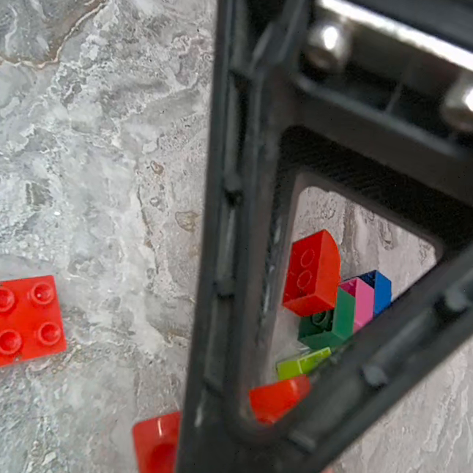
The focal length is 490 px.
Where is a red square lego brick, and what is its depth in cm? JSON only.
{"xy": [13, 310], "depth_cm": 20.1}
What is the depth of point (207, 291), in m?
0.076
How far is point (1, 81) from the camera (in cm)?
24.2
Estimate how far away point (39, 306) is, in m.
0.205
